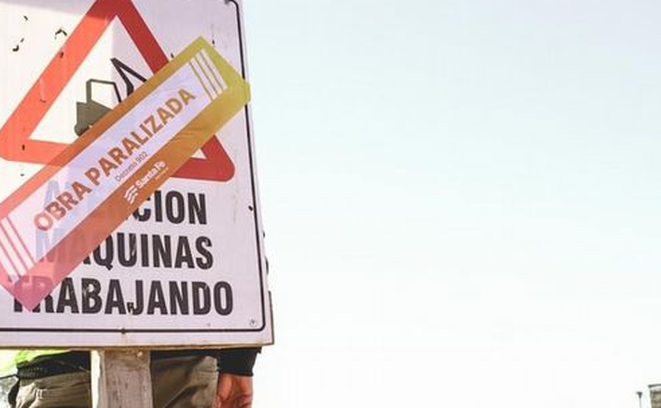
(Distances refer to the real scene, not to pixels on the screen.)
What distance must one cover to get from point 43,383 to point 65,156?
61 centimetres

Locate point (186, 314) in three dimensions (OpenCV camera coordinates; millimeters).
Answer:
(-316, 244, 1896)

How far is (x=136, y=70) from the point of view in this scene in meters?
2.07

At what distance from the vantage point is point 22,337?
5.67ft

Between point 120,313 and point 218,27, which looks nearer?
point 120,313

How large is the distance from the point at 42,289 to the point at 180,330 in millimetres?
295

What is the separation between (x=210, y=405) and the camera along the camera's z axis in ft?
7.66

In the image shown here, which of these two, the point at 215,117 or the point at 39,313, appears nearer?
the point at 39,313

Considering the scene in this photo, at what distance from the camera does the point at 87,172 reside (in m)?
1.92

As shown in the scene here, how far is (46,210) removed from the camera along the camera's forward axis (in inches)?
72.6

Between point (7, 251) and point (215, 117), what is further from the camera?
point (215, 117)

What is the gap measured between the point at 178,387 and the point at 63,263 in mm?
571

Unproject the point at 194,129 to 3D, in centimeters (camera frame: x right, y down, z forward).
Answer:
(-32, -18, 207)

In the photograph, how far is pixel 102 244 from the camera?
1.86 metres

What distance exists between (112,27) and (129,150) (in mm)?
321

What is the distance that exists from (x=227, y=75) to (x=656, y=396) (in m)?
24.7

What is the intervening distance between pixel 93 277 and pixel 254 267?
0.38m

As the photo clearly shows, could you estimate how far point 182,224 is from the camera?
6.47 ft

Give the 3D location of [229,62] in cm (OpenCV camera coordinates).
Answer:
(-25, -36, 220)

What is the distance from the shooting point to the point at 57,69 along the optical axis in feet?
6.55

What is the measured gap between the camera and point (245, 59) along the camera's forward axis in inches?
87.3
